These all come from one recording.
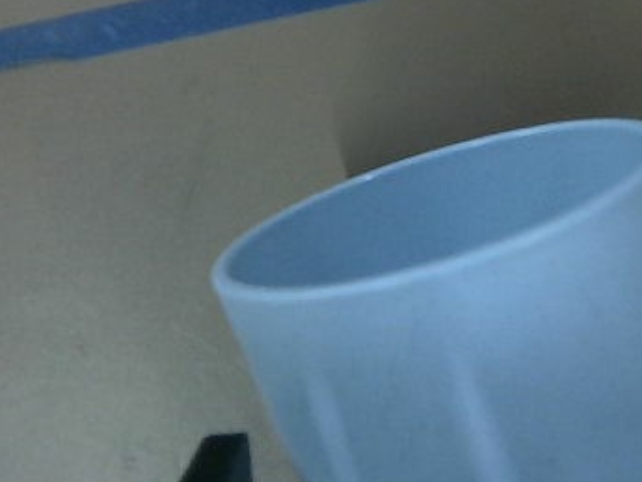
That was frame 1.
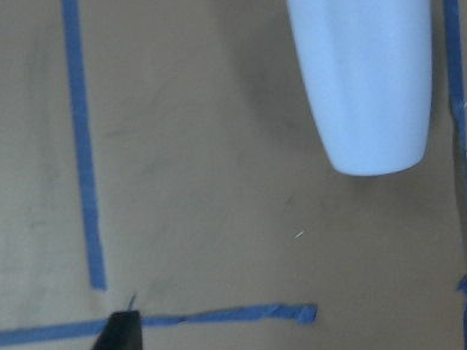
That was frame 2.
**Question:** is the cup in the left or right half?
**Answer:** Right

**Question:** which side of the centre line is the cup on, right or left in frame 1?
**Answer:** Right

